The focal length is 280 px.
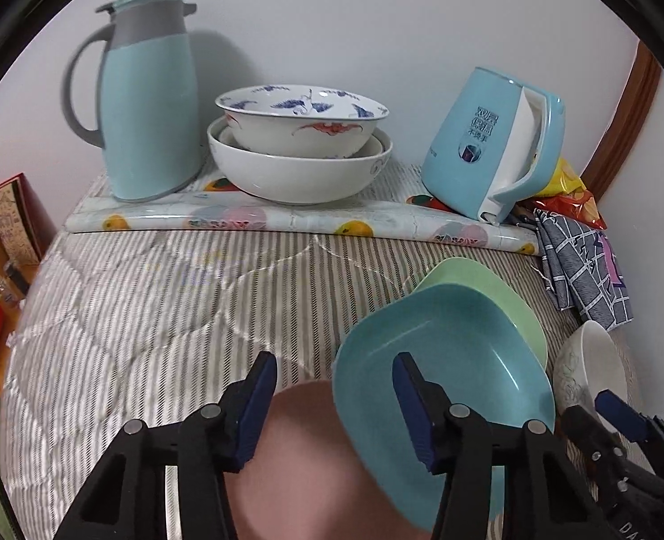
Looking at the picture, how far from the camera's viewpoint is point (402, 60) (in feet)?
0.962

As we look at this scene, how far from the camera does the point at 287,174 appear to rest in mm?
211

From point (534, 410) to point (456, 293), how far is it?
0.105 meters

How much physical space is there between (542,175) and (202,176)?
1.268 ft

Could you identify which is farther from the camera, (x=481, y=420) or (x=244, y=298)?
(x=244, y=298)

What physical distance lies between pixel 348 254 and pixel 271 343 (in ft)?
0.367

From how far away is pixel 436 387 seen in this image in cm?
8.7

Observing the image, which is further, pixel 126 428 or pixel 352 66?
pixel 352 66

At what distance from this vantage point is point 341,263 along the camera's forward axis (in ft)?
0.816

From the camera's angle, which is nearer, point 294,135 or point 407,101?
point 294,135

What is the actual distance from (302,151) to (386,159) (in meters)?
0.082

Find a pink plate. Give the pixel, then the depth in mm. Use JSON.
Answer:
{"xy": [321, 478], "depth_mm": 130}

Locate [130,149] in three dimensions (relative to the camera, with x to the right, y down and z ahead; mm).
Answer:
(-208, -129, 207)

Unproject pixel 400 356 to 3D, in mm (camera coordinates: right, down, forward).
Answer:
(29, 36, 108)

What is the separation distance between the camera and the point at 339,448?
13.9cm

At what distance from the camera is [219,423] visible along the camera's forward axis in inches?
2.70

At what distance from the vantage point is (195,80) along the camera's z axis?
0.740 feet

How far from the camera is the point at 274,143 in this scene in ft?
0.695
